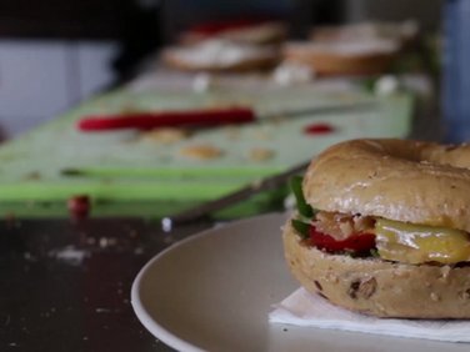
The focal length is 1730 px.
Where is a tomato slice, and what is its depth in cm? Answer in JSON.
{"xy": [341, 244], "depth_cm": 59.9}
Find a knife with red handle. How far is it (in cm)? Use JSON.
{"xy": [168, 119], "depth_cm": 99.3}
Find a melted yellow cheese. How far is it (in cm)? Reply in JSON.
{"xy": [430, 244], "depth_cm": 58.3}
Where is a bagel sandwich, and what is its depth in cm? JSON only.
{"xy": [448, 230], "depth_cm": 58.3}
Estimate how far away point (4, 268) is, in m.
0.698
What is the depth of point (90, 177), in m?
0.863
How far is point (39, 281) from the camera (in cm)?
67.9
